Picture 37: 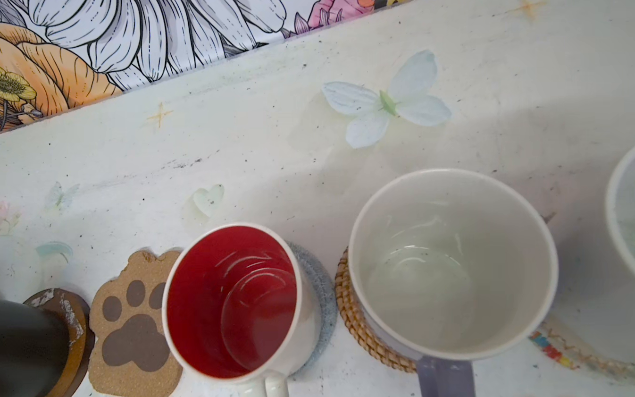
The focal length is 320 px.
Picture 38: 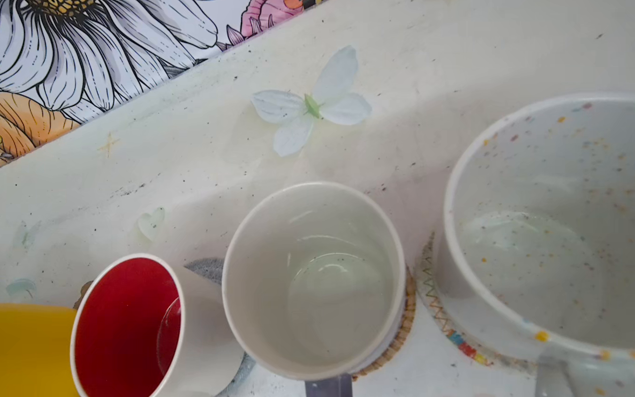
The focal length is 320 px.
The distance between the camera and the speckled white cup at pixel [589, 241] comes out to 0.193 m.
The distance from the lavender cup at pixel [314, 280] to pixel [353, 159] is 0.100 m.
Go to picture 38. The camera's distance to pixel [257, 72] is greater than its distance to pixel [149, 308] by 0.122 m.
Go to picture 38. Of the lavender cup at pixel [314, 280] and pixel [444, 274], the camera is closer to pixel [444, 274].
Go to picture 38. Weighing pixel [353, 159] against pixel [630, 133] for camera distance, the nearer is pixel [630, 133].
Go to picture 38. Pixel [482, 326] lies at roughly 0.139 m from the camera.
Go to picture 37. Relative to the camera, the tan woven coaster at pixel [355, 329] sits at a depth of 0.228 m.
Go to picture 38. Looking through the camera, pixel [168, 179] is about 0.314 m away.
